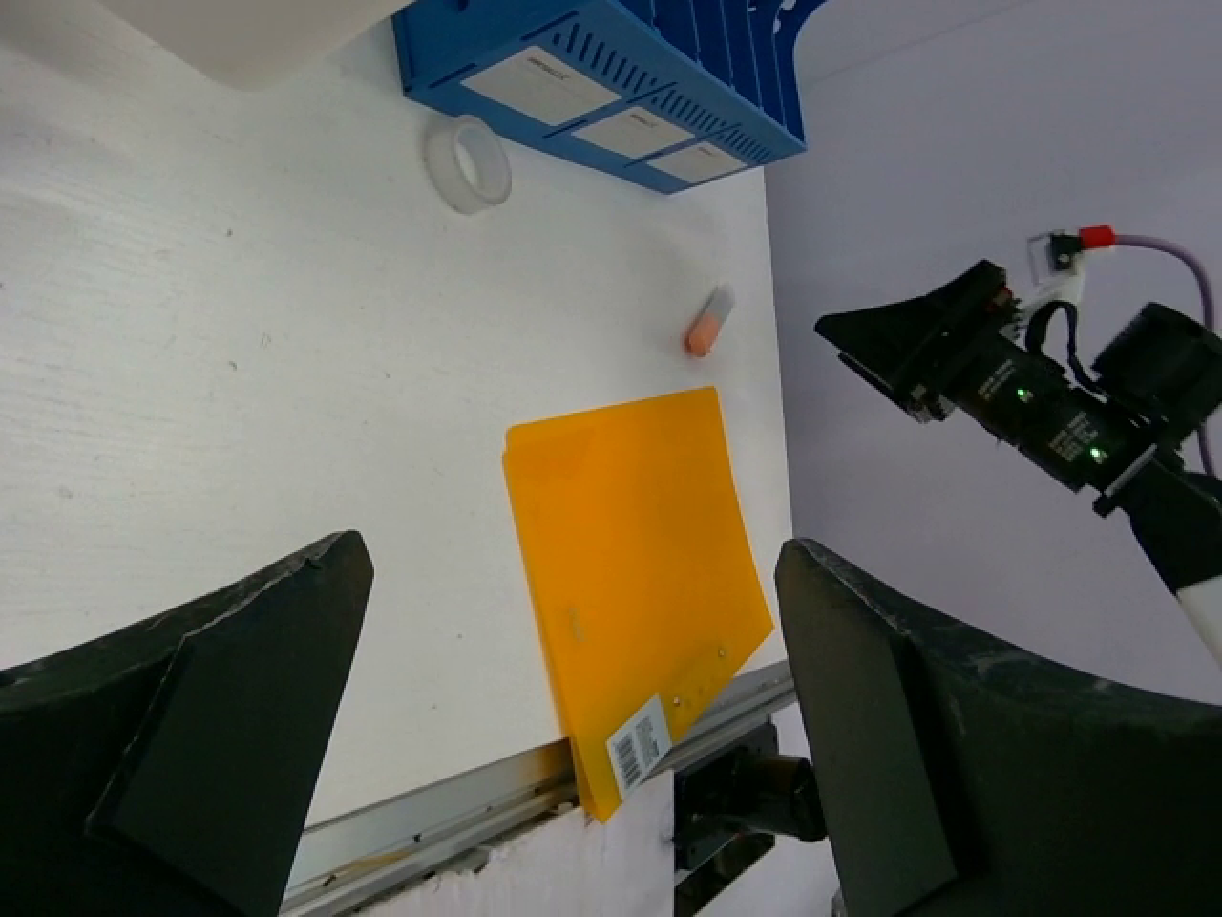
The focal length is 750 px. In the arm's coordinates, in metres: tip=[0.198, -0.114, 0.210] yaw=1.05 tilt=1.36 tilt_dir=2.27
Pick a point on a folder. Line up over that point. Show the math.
Folder: at (640, 575)
Where the gripper would land: (91, 599)
Offset right in the image ≈ 0.358 m
Offset up in the image ≈ 0.050 m
Image right, in the arm's axes = (cos(yaw), sin(yaw)) = (cos(1.05), sin(1.05)) = (0.498, 0.867)
Image up, in the arm's axes = (-sin(yaw), cos(yaw)) = (-0.867, 0.498)
Move = offset right × image right + offset up × image up = 0.358 × (0.498, 0.867) + 0.050 × (-0.867, 0.498) = (0.135, 0.335) m
Goal = tip + move = (0.198, -0.114) + (0.135, 0.335) = (0.333, 0.221) m
Length of the move = √(0.135² + 0.335²) = 0.361 m
Lined up already (within 0.02 m)? 0.361 ≥ 0.02, so no
